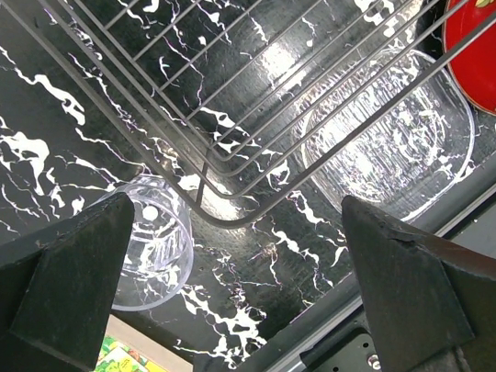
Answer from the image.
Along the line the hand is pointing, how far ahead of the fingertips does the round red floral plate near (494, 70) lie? approximately 181 millimeters
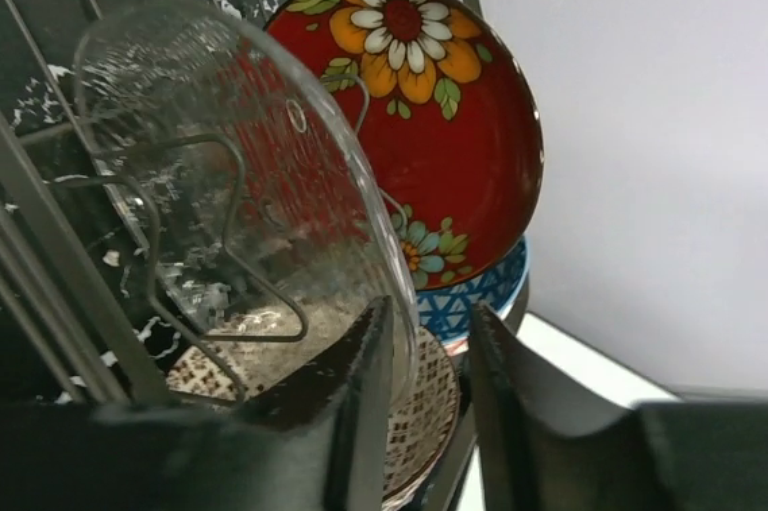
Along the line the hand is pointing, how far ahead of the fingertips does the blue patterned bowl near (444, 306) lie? approximately 69 millimeters
